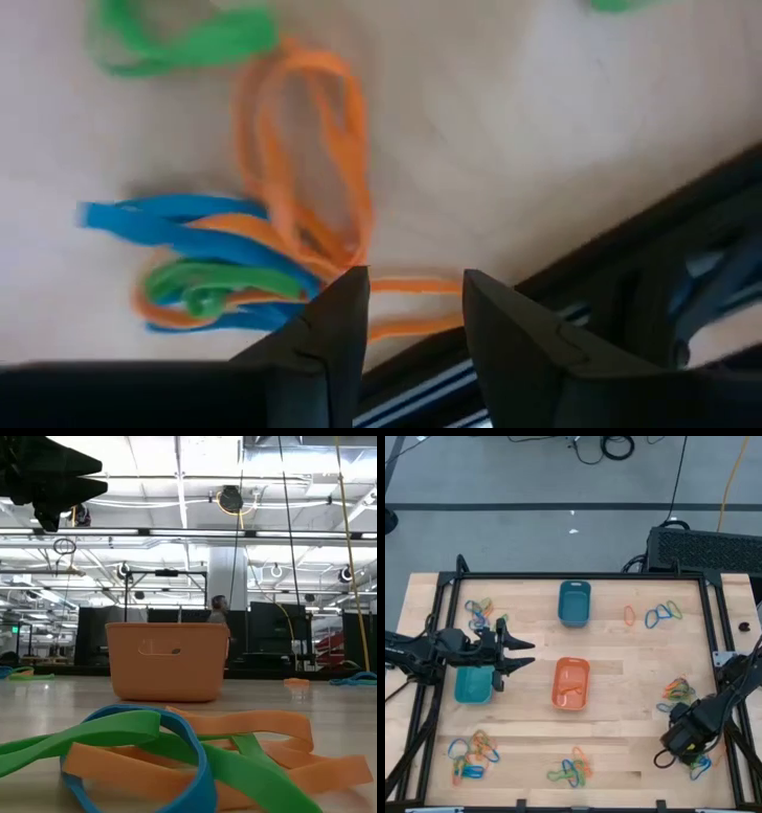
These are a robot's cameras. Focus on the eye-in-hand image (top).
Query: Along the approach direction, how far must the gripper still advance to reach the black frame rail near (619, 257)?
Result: Around 0.031 m.
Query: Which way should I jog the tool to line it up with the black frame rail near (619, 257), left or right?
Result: Right.
